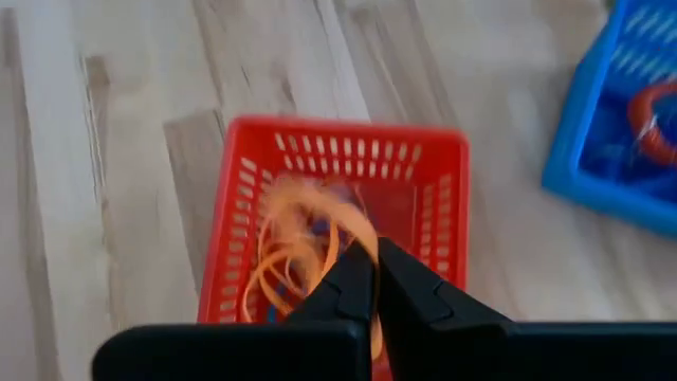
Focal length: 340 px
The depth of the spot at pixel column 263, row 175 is 0.186 meters.
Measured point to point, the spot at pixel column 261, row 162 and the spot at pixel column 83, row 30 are 0.190 meters apart.
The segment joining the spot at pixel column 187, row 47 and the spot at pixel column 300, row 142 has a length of 0.136 meters.
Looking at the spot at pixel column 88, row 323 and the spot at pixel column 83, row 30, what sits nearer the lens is the spot at pixel column 88, row 323.
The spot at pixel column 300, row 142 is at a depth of 0.174 meters.
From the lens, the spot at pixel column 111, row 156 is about 0.228 meters away.
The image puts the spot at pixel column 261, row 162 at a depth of 0.183 meters.
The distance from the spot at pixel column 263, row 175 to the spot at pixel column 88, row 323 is 0.147 meters.
